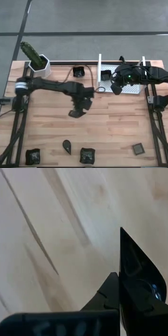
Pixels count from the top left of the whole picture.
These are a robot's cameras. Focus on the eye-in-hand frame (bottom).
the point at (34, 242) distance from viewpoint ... 0.158 m
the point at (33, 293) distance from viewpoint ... 0.159 m
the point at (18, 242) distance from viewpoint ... 0.157 m
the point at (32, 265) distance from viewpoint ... 0.158 m
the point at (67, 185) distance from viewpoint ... 0.159 m
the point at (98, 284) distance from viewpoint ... 0.165 m
